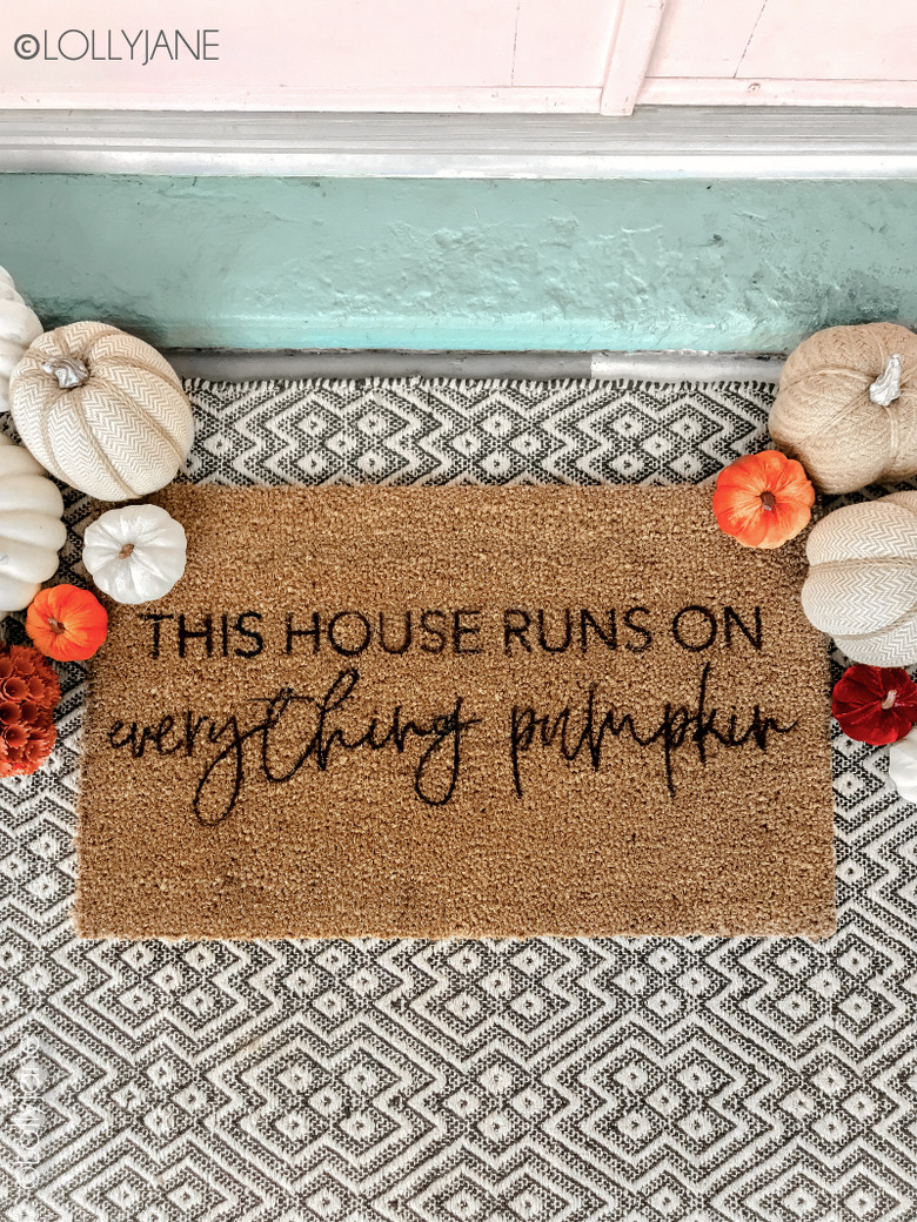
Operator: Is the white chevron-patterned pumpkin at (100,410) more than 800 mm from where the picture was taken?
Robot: yes
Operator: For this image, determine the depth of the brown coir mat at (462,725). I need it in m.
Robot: 1.269 m
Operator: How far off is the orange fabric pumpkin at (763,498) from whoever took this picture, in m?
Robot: 1.226 m
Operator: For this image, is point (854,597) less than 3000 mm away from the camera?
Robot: yes
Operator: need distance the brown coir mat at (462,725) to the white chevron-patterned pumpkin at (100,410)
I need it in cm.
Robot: 47.1 cm
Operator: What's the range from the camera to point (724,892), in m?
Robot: 1.255 m
